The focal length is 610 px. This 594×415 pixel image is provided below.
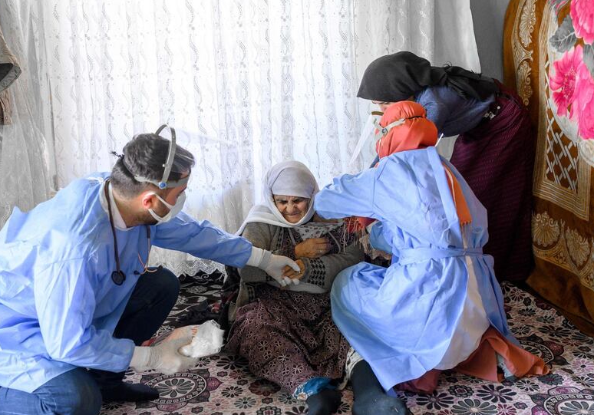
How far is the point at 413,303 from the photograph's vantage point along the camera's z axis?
194cm

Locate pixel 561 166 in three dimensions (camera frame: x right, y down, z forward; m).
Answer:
(1.12, -0.17, 2.60)

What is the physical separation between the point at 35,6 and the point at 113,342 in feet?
6.15

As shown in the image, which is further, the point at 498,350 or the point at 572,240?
the point at 572,240

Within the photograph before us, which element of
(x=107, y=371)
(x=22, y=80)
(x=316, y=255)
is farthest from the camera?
(x=22, y=80)

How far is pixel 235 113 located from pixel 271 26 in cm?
45

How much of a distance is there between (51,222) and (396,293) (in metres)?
1.06

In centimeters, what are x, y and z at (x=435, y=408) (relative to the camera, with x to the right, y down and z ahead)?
(44, 64, 193)

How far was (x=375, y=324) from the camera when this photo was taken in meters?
2.05

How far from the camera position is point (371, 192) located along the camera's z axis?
6.64ft

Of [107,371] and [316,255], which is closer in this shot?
[107,371]

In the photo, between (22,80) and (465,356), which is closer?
(465,356)

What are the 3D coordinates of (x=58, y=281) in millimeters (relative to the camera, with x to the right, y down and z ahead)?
(-611, 191, 1566)

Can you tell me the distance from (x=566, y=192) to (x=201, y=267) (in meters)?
1.70

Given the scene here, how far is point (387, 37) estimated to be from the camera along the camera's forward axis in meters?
2.91

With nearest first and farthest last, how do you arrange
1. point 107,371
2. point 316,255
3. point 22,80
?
point 107,371, point 316,255, point 22,80

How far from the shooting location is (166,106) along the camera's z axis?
289 cm

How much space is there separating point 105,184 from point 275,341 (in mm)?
787

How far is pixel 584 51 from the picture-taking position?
2.38 m

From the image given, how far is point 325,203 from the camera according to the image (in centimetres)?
212

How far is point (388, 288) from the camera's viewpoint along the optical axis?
2.01 meters

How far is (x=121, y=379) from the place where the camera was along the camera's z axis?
1974 mm

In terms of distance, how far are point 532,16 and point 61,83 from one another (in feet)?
7.34
